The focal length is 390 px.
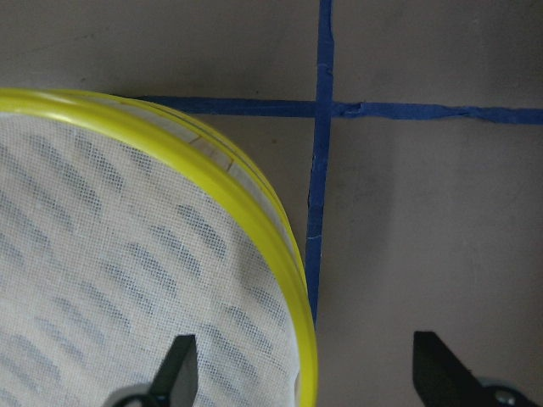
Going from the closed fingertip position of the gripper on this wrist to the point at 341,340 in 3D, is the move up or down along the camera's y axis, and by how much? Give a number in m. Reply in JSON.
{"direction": "down", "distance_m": 0.041}

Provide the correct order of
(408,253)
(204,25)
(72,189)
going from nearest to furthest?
(72,189) < (204,25) < (408,253)

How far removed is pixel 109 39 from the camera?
9.11 inches

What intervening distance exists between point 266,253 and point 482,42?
199 mm

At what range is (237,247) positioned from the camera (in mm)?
172

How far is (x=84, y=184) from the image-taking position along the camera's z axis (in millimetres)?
165

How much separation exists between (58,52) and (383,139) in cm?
20.3

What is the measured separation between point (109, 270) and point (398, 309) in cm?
19.7

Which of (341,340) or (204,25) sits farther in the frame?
(341,340)

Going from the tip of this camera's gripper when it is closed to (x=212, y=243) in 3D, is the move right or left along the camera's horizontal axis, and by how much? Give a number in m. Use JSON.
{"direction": "left", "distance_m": 0.038}

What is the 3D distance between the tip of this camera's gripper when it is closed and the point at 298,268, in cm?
3.5

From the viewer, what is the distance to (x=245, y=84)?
0.240 metres

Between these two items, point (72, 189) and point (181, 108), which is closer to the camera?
point (72, 189)

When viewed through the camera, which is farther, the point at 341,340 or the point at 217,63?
the point at 341,340

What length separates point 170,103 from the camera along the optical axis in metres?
0.241

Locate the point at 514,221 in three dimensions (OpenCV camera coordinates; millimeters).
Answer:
(164, 12, 267)

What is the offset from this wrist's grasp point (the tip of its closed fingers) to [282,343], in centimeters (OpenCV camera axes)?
(-0.7, 0.5, 1.7)

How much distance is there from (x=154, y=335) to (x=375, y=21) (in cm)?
21.1

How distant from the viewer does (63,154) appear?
6.32 inches

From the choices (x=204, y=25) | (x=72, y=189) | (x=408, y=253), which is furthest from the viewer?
(x=408, y=253)

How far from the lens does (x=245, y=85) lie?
24.0cm

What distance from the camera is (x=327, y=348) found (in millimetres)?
285

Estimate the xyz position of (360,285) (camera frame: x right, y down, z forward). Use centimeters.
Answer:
(6.0, 5.7, 27.4)

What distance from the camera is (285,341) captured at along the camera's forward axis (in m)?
0.176

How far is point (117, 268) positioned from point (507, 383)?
0.297 meters

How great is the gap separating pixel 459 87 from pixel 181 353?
0.726 ft

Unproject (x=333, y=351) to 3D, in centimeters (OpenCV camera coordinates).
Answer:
(4.3, 10.7, 28.6)
